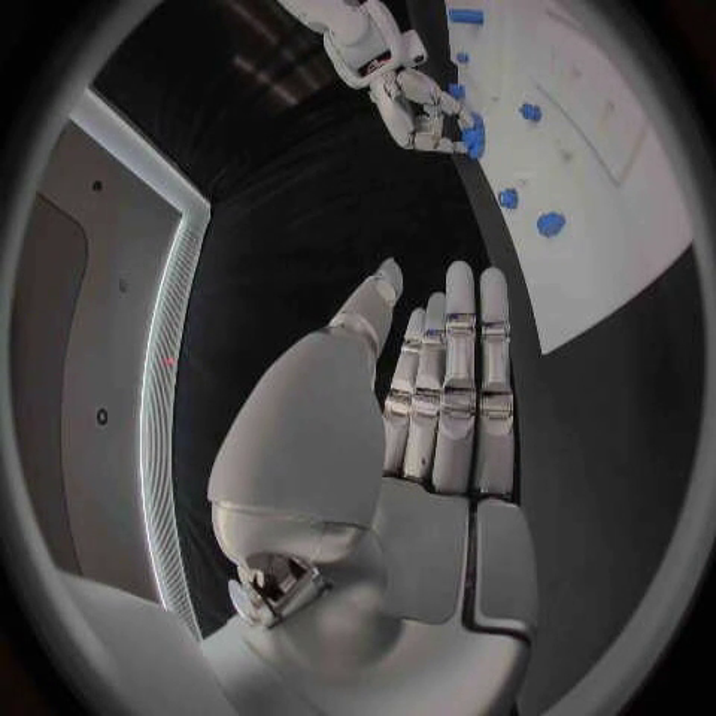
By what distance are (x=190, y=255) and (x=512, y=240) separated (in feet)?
6.404

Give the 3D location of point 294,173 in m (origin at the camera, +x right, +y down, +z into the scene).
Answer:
(-0.412, -0.913, 1.019)

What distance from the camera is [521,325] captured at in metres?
0.234

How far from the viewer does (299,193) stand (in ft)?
3.167

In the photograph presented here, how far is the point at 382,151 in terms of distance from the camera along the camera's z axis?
2.744 ft

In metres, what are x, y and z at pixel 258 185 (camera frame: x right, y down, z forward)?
(-0.726, -0.982, 1.135)

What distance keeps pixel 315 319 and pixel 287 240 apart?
422 millimetres

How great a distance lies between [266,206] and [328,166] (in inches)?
17.13

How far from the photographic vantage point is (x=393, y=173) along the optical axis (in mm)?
791

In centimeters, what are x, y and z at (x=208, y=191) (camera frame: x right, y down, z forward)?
(-145.1, -126.9, 134.5)

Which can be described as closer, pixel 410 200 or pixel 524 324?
pixel 524 324

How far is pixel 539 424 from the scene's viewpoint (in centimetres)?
20.6

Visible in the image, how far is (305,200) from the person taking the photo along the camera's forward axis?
0.937 metres

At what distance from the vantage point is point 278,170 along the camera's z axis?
3.567ft

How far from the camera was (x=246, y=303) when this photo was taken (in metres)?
0.940

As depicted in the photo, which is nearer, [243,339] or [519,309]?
[519,309]

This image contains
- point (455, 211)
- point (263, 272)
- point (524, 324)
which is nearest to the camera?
point (524, 324)

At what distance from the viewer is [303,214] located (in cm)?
92.0

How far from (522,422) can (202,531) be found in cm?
147.2

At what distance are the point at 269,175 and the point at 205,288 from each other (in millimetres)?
769

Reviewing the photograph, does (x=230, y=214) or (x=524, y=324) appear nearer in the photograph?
(x=524, y=324)

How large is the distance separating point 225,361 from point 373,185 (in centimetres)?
100.2

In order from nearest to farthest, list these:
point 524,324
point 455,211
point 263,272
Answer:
point 524,324
point 455,211
point 263,272
